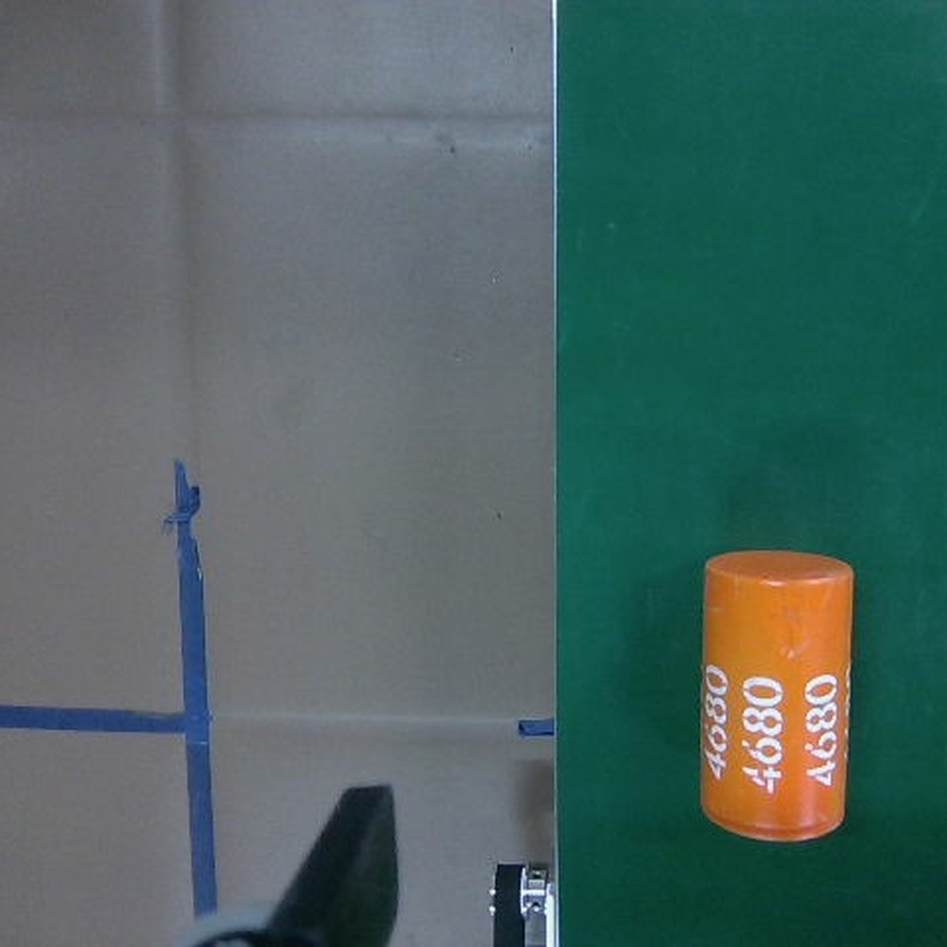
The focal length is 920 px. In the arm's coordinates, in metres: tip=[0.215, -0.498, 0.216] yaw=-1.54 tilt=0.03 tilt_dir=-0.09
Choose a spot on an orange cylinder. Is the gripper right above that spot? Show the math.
Orange cylinder: pixel (776, 689)
Going straight down, the gripper lands at: (637, 612)
Error right in the picture ≈ 0.040 m
Error up in the picture ≈ -0.015 m
Picture right, in the arm's axes = (cos(yaw), sin(yaw)) = (cos(-1.54), sin(-1.54)) = (0.031, -1.000)
Picture up, in the arm's axes = (-sin(yaw), cos(yaw)) = (1.000, 0.031)
Move = error right * picture right + error up * picture up = 0.040 * (0.031, -1.000) + (-0.015) * (1.000, 0.031) = (-0.014, -0.040) m
New position = tip + move = (0.215, -0.498) + (-0.014, -0.040) = (0.201, -0.538) m
Length of the move = sqrt((-0.014)^2 + (-0.040)^2) = 0.042 m
Lined up (within 0.02 m)? 0.042 >= 0.02, so no
